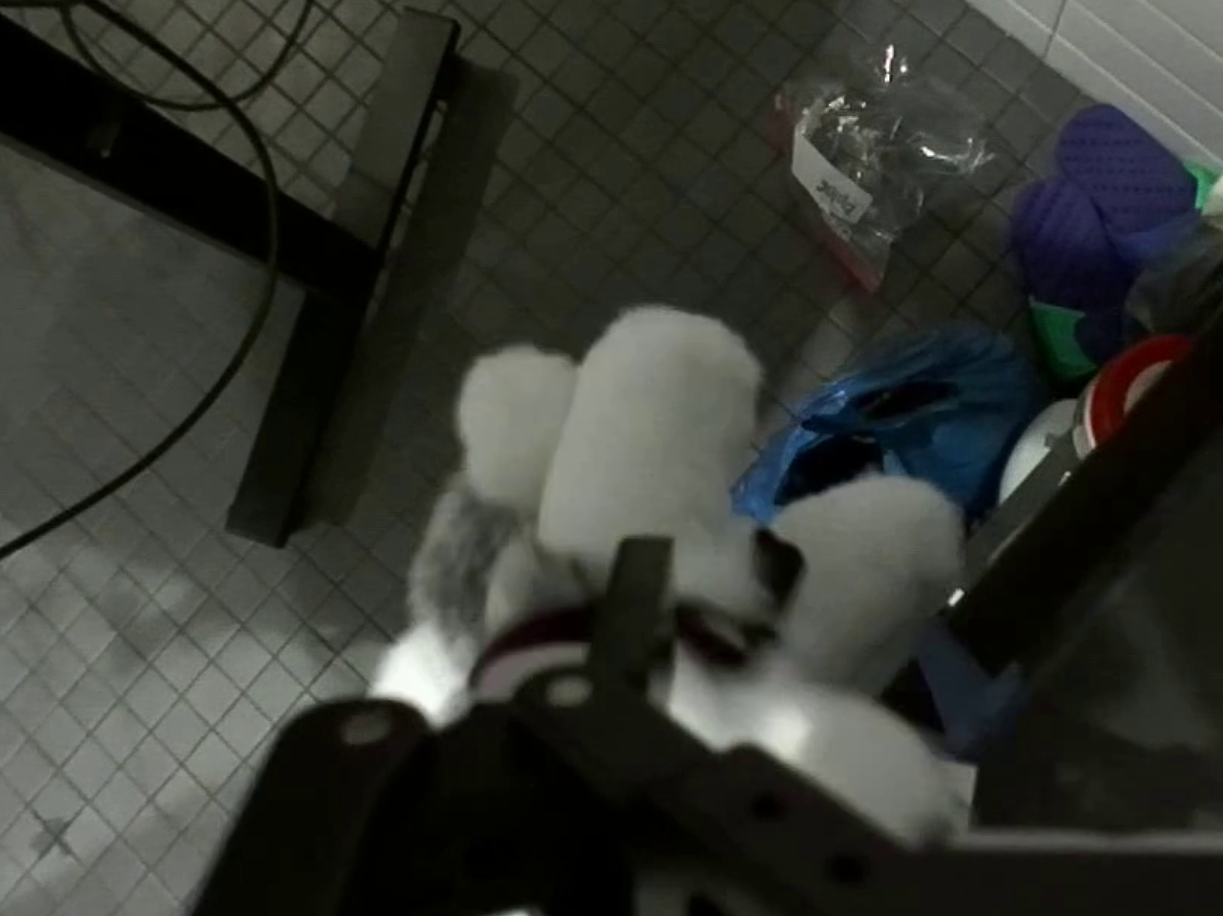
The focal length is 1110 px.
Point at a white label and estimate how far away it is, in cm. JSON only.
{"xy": [831, 187], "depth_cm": 111.6}
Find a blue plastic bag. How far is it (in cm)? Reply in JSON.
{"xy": [926, 414], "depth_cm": 94.2}
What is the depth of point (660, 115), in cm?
122.2
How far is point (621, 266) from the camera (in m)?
1.21
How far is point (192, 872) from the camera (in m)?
1.18
